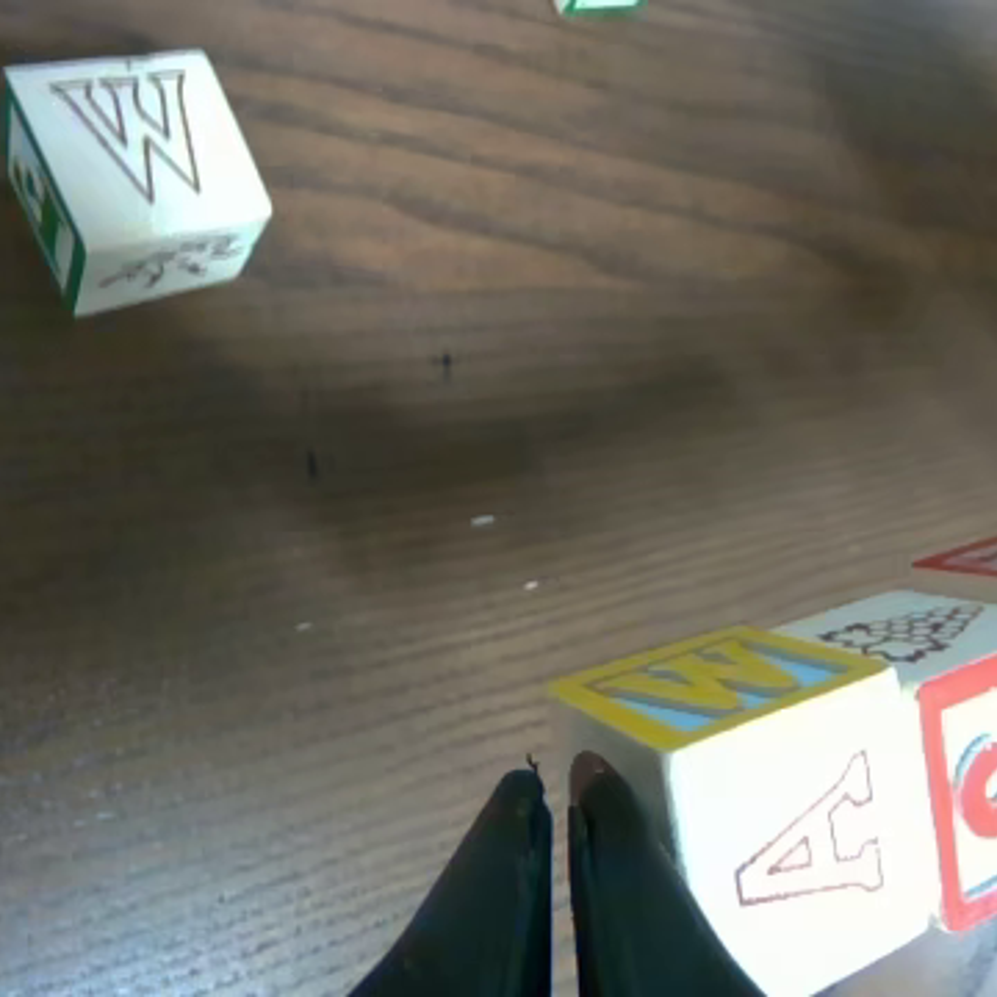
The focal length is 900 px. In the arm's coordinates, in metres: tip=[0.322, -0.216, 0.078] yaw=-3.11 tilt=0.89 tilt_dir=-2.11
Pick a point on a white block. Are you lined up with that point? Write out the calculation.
White block: pixel (131, 170)
Spot straight below the gripper: (557, 819)
Gap right in the picture ~ -0.045 m
Gap up in the picture ~ 0.090 m
Picture right, in the arm's axes = (cos(yaw), sin(yaw)) = (cos(-3.11), sin(-3.11)) = (-1.000, -0.032)
Picture up, in the arm's axes = (-sin(yaw), cos(yaw)) = (0.032, -1.000)
Move = gap right * picture right + gap up * picture up = -0.045 * (-1.000, -0.032) + 0.090 * (0.032, -1.000) = (0.048, -0.089) m
Target = tip + move = (0.322, -0.216) + (0.048, -0.089) = (0.370, -0.305) m
Length of the move = sqrt(0.048**2 + (-0.089)**2) = 0.101 m
Lined up (within 0.02 m)? 0.101 >= 0.02, so no
